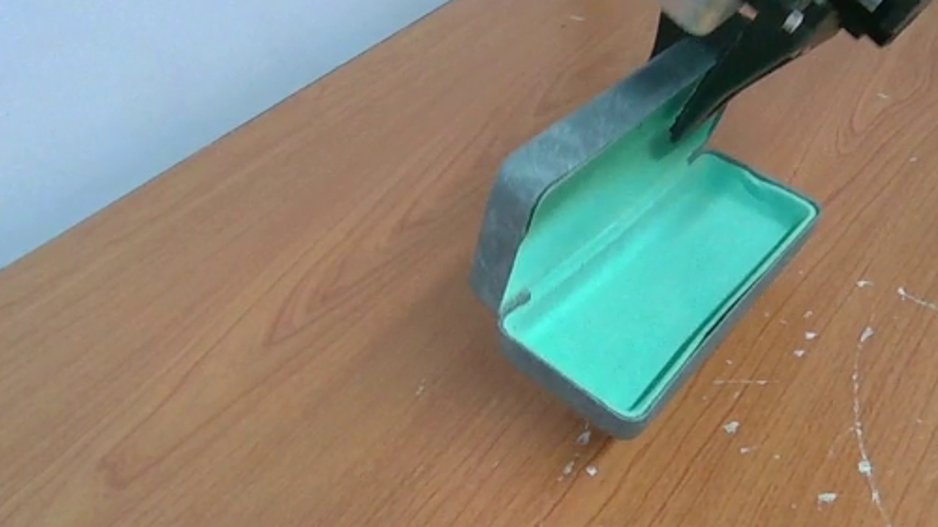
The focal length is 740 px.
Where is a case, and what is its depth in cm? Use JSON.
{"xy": [627, 244], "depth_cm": 32.9}
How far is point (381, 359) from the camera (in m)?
0.343
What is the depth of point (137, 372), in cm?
35.3
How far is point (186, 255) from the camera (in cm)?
41.8
